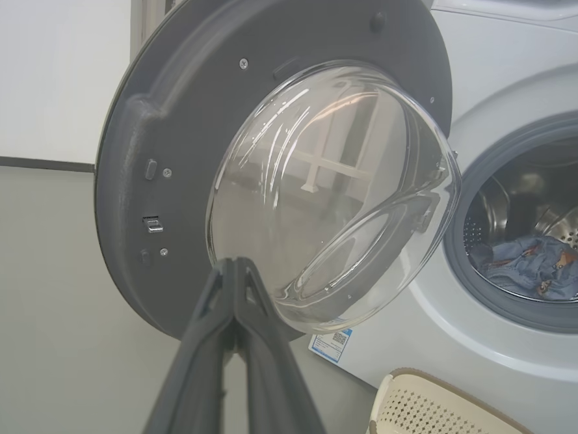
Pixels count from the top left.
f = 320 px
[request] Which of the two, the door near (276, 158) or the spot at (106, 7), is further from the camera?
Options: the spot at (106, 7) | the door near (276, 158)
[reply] the spot at (106, 7)
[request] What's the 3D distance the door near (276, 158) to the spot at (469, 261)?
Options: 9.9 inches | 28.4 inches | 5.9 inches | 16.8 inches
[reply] 16.8 inches
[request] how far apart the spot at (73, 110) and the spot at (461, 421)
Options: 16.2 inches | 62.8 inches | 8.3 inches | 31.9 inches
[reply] 62.8 inches
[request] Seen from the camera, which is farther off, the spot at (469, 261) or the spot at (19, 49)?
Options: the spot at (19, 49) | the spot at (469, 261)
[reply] the spot at (19, 49)
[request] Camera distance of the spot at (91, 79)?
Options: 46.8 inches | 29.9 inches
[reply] 46.8 inches
